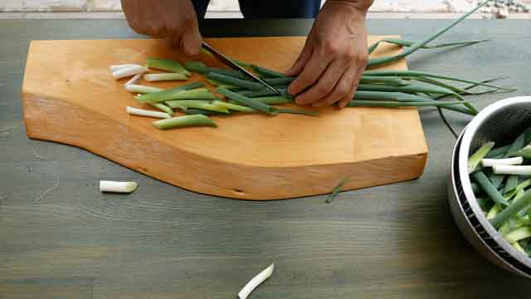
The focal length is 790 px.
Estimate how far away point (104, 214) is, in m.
1.047
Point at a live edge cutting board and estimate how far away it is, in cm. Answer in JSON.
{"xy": [221, 149], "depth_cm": 107.7}
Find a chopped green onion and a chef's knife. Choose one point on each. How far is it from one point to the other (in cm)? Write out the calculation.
Chopped green onion: at (184, 122), depth ≈ 109.3 cm
Chef's knife: at (236, 66), depth ≈ 115.1 cm
Offset in the image plane ≈ 10.8 cm
Depth offset = 115.1 − 109.3 = 5.8 cm
Total distance = √(offset in the image plane² + depth offset²) = √(10.8² + 5.8²) = 12.3 cm
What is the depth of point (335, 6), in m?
1.166
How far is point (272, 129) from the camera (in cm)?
111.2
